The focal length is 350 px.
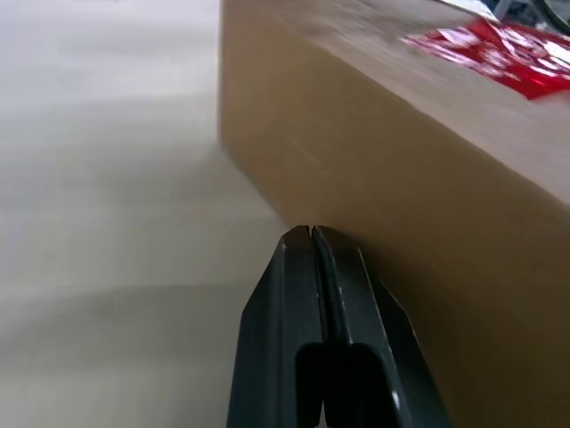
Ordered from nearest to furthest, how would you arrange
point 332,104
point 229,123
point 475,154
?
point 475,154 < point 332,104 < point 229,123

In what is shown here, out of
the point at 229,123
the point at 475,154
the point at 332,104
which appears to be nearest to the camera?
the point at 475,154

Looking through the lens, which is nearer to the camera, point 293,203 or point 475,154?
point 475,154

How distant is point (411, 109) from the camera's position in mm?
69

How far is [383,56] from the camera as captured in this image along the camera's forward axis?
0.088m

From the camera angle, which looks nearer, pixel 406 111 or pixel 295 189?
pixel 406 111

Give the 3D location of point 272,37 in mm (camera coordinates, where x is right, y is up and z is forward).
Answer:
(-3, 50, 97)

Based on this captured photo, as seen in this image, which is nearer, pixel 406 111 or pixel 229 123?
pixel 406 111

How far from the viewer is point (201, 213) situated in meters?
0.116

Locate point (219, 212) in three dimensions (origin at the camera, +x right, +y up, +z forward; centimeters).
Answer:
(-2.2, 0.1, 11.7)

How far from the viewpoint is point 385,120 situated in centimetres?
7.5

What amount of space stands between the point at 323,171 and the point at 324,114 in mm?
15

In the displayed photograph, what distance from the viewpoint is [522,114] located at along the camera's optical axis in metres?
0.079

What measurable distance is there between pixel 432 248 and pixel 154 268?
2.87 inches

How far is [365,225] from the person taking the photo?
8.4cm

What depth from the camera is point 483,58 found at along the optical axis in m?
0.105

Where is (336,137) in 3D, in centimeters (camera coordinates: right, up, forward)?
(1.3, 1.9, 8.8)

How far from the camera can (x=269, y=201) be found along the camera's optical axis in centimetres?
12.6

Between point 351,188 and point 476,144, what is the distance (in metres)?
0.030

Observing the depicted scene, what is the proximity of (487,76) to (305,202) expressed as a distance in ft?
0.200

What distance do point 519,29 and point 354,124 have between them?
105 millimetres

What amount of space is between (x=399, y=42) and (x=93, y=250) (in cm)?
10.7

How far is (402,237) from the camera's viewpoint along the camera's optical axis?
76mm
